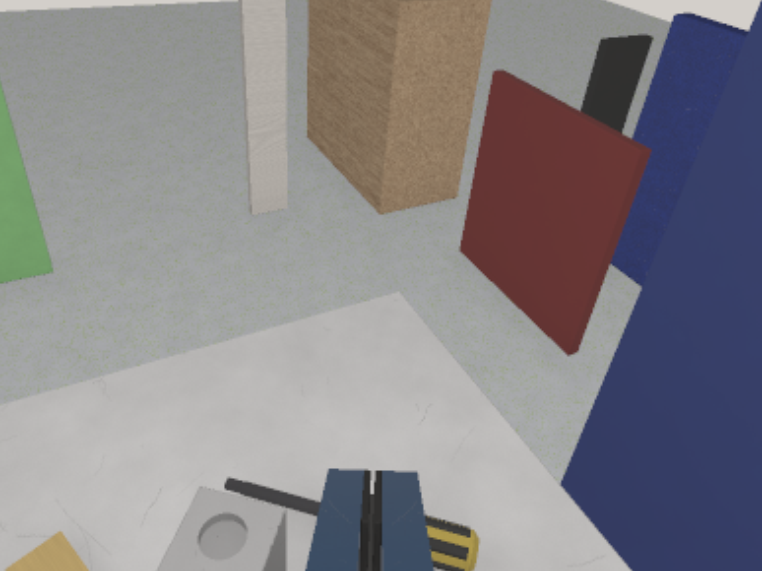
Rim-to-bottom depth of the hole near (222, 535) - 0.2 inches
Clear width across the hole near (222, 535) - 0.7 inches
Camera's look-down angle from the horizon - 39°
